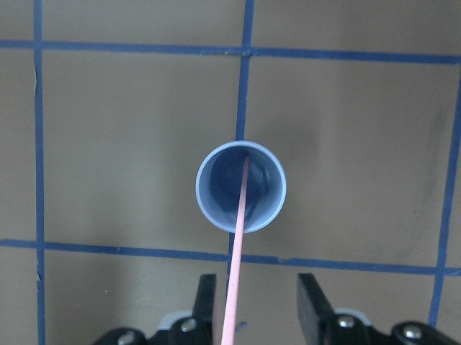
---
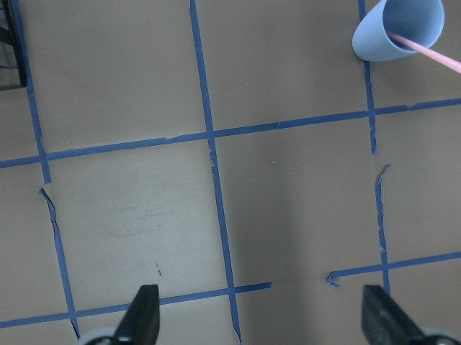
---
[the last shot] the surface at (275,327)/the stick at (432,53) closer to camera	stick at (432,53)
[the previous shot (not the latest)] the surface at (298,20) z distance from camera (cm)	37.2
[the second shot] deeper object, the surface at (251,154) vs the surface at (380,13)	surface at (251,154)
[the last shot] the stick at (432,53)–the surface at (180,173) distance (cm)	35.1
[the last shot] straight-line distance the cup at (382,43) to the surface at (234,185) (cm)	26.8
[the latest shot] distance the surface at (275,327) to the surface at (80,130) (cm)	41.8
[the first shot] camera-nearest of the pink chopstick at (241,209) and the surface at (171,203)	pink chopstick at (241,209)
